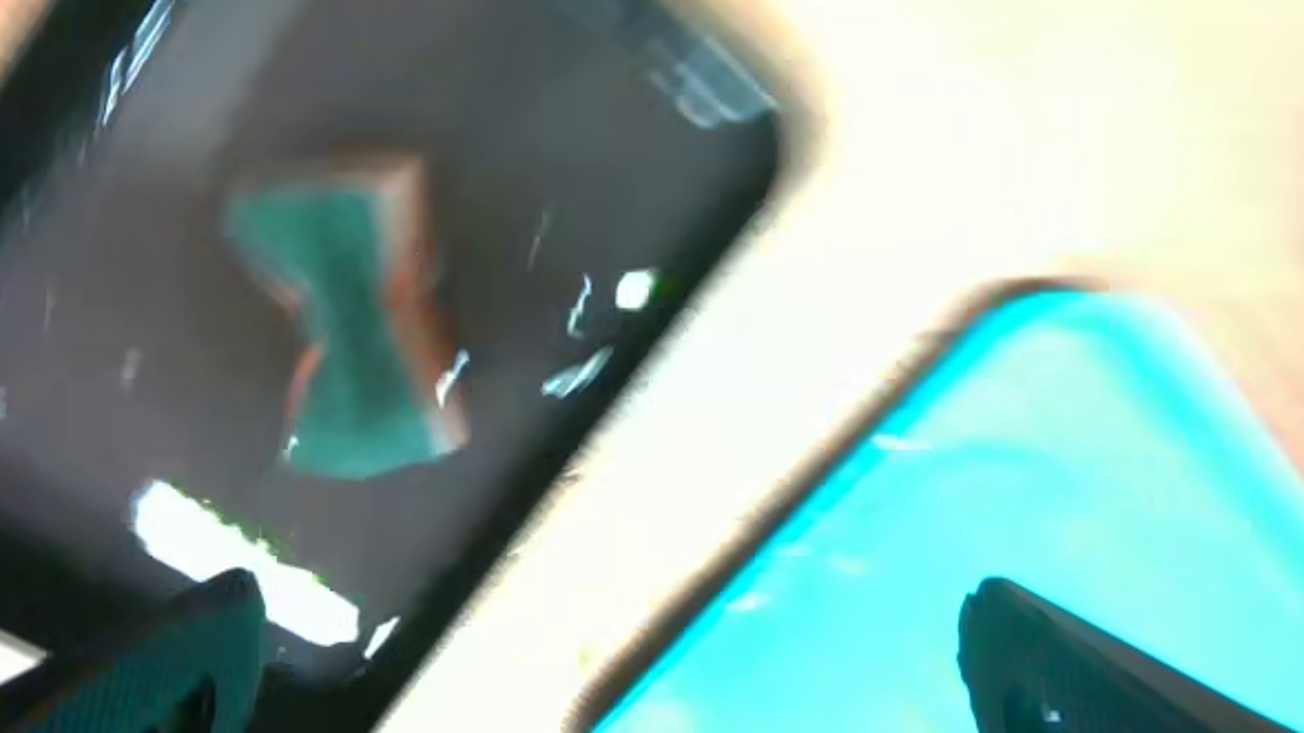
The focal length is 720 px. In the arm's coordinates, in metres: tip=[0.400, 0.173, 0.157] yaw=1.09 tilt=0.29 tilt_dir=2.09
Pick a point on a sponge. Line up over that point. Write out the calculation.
Sponge: at (330, 240)
Where the gripper would land: (539, 353)
Error right in the image ≈ -0.065 m
Error up in the image ≈ 0.040 m
Image right, in the arm's axes = (cos(yaw), sin(yaw)) = (cos(1.09), sin(1.09)) = (0.462, 0.887)
Image up, in the arm's axes = (-sin(yaw), cos(yaw)) = (-0.887, 0.462)
Move = error right · image right + error up · image up = -0.065 · (0.462, 0.887) + 0.040 · (-0.887, 0.462) = (-0.066, -0.039) m
Goal = tip + move = (0.400, 0.173) + (-0.066, -0.039) = (0.334, 0.134) m
Distance to move = √((-0.066)² + (-0.039)²) = 0.077 m
Already lined up (within 0.02 m)? 0.077 ≥ 0.02, so no
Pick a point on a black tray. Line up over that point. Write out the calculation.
Black tray: at (251, 63)
Where the gripper would land: (539, 353)
Error right in the image ≈ -0.087 m
Error up in the image ≈ 0.094 m
Image right, in the arm's axes = (cos(yaw), sin(yaw)) = (cos(1.09), sin(1.09)) = (0.462, 0.887)
Image up, in the arm's axes = (-sin(yaw), cos(yaw)) = (-0.887, 0.462)
Move = error right · image right + error up · image up = -0.087 · (0.462, 0.887) + 0.094 · (-0.887, 0.462) = (-0.124, -0.034) m
Goal = tip + move = (0.400, 0.173) + (-0.124, -0.034) = (0.276, 0.139) m
Distance to move = √((-0.124)² + (-0.034)²) = 0.129 m
Already lined up (within 0.02 m)? 0.129 ≥ 0.02, so no
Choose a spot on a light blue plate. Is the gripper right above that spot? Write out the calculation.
Light blue plate: at (1072, 470)
Where the gripper would land: (539, 353)
Error right in the image ≈ 0.221 m
Error up in the image ≈ -0.056 m
Image right, in the arm's axes = (cos(yaw), sin(yaw)) = (cos(1.09), sin(1.09)) = (0.462, 0.887)
Image up, in the arm's axes = (-sin(yaw), cos(yaw)) = (-0.887, 0.462)
Move = error right · image right + error up · image up = 0.221 · (0.462, 0.887) + (-0.056) · (-0.887, 0.462) = (0.152, 0.170) m
Goal = tip + move = (0.400, 0.173) + (0.152, 0.170) = (0.552, 0.343) m
Distance to move = √(0.152² + 0.170²) = 0.228 m
Lined up (within 0.02 m)? 0.228 ≥ 0.02, so no
